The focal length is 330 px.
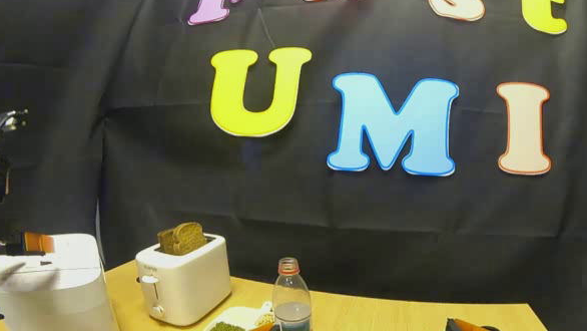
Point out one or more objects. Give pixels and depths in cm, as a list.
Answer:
- red cap (289, 266): 46.0 cm

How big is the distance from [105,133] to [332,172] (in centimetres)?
96.8

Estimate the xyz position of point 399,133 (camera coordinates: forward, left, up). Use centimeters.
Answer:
(83.3, -28.1, 10.0)

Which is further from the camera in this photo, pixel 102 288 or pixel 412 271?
pixel 412 271

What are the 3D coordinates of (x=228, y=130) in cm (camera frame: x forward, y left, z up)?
(100.1, 20.6, 12.4)

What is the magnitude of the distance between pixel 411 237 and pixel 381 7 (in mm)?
801

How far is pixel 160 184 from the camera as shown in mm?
1080

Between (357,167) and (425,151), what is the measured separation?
0.191 meters

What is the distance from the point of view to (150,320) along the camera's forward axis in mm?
588

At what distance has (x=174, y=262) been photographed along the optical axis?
58.1 centimetres

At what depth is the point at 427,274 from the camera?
2.541 feet

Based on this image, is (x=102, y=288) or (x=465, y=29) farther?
(x=465, y=29)

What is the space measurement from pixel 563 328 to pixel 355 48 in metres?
1.164

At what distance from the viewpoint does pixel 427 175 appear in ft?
2.621

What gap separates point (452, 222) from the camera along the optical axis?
76.3 cm

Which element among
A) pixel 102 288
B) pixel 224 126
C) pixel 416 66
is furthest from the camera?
pixel 224 126

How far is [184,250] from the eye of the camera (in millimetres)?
648

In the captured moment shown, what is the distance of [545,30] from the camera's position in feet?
2.307
